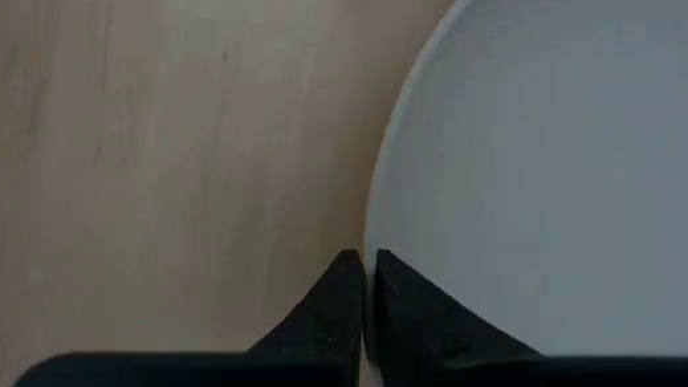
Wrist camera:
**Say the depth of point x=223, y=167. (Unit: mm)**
122mm.

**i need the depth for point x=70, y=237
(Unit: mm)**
112mm.

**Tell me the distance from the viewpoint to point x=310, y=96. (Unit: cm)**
12.8cm.

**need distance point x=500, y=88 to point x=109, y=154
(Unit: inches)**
4.6in.

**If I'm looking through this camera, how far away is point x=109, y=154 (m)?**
0.115m.

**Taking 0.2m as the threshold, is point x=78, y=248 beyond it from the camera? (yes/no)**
No.

